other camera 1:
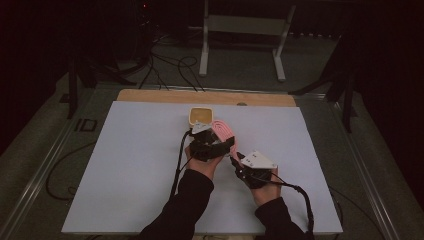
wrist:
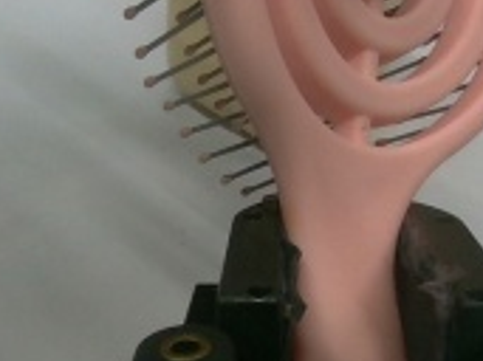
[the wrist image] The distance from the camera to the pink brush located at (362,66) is 3.6 inches.
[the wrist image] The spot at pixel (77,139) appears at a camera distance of 10.2 inches.
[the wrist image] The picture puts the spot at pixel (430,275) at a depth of 3.2 inches.
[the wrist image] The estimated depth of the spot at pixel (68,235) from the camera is 8.7 inches.
